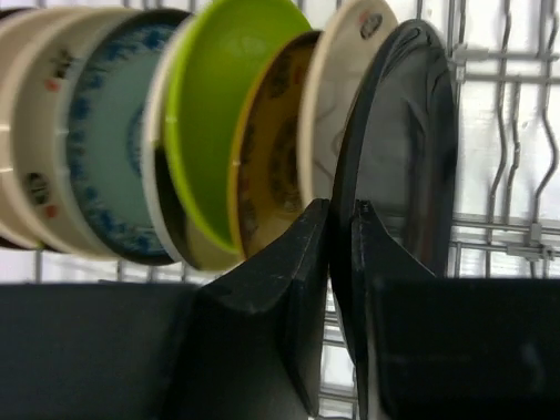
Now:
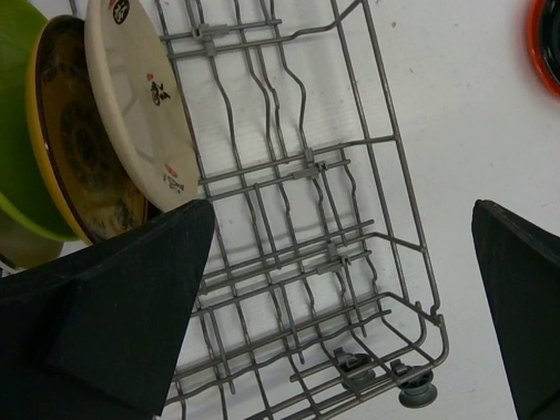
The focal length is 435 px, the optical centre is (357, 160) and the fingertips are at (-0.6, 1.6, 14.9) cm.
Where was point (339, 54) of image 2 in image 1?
out of view
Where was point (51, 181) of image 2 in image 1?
[231, 196]
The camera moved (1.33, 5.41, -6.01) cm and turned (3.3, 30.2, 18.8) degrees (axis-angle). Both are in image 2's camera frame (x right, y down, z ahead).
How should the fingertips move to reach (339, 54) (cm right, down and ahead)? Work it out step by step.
In image 1: out of view, so can't triangulate
Depth ≈ 39.1 cm
Right of the camera = (x - centre x) · depth / focal length = (339 - 357) · 39.1 / 435 = -1.6 cm
Down from the camera = (y - centre y) · depth / focal length = (54 - 160) · 39.1 / 435 = -9.5 cm
From the fingertips = (right, down, depth) - fingertips = (-1.6, -9.5, 39.1) - (-0.6, 1.6, 14.9) = (-1.0, -11.1, 24.2) cm
Between the fingers? no
